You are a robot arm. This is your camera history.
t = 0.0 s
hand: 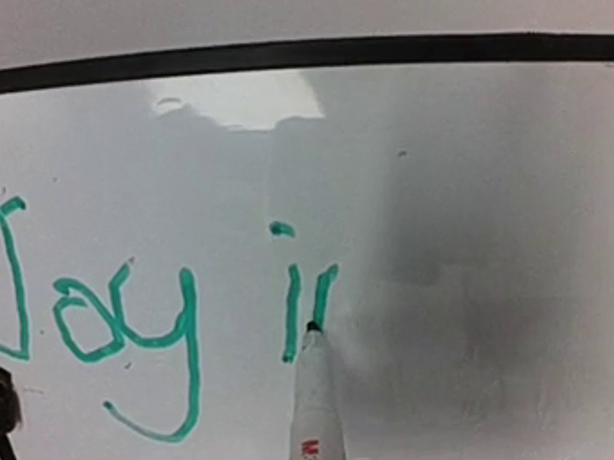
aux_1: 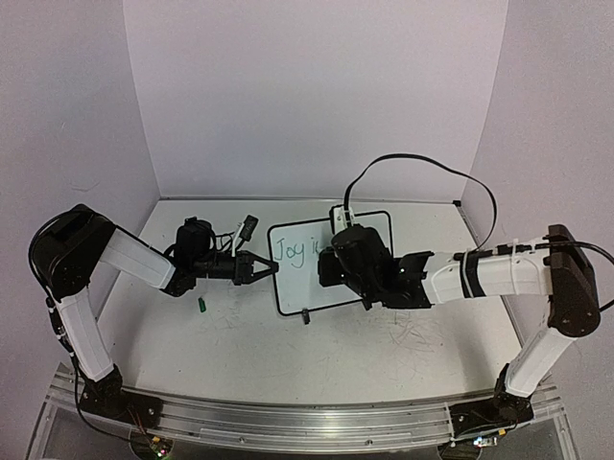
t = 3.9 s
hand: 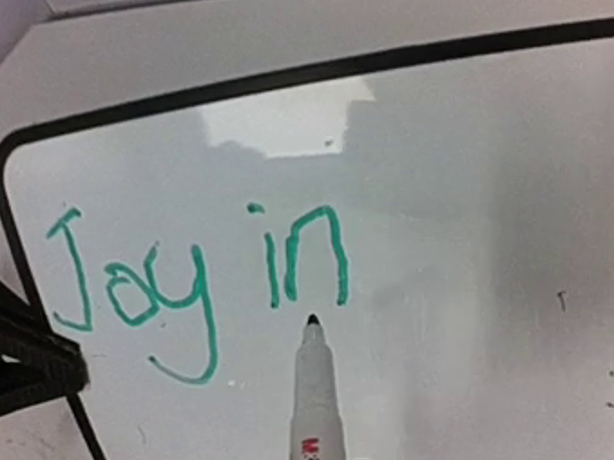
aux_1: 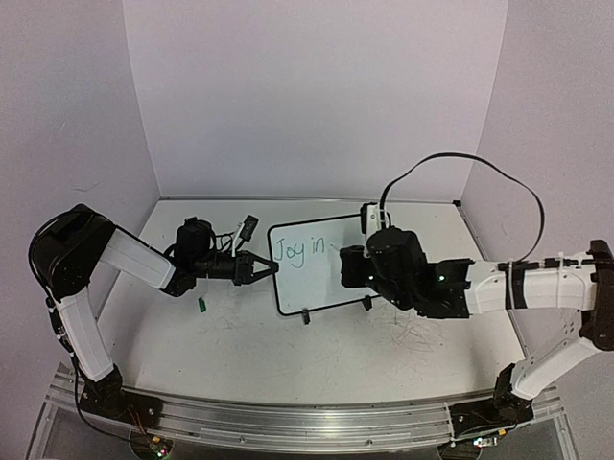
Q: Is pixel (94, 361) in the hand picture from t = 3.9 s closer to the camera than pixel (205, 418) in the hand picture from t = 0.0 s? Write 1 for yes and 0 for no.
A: 0
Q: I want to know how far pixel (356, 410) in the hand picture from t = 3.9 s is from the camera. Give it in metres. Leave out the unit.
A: 0.218
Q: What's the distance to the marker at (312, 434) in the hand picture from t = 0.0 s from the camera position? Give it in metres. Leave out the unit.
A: 0.104
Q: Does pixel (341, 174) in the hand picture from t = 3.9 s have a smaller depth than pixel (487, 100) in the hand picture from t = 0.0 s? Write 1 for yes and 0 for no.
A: 0
